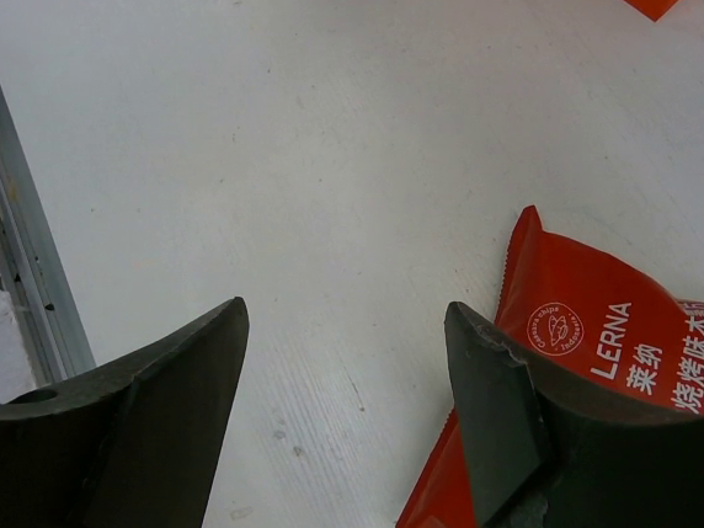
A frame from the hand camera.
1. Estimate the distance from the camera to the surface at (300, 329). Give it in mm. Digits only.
314
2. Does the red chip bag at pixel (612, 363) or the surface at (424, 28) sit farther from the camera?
surface at (424, 28)
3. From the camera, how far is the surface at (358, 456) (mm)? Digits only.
293
